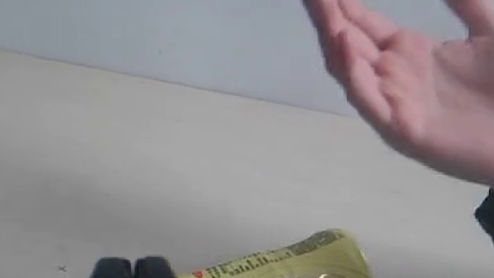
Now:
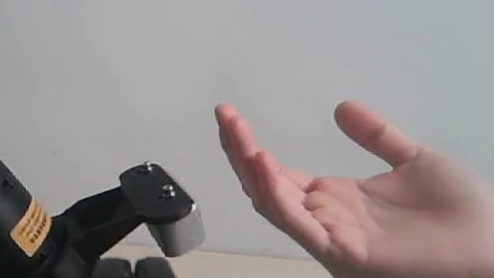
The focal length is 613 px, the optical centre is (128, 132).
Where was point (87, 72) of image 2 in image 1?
out of view
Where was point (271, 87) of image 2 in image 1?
out of view
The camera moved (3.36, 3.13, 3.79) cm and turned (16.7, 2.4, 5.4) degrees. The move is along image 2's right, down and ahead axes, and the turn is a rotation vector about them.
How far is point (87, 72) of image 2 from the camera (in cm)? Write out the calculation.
Same point in image 1: out of view, so can't triangulate
Estimated depth ≈ 76.9 cm
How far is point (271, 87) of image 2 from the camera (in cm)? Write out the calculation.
Same point in image 1: out of view, so can't triangulate
Estimated depth ≈ 68.6 cm
